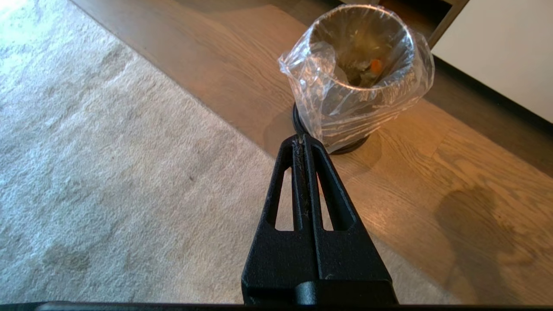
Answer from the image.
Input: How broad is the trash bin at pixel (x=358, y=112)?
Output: 0.269 metres, roughly.
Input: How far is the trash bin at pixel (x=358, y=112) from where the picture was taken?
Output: About 0.515 metres.
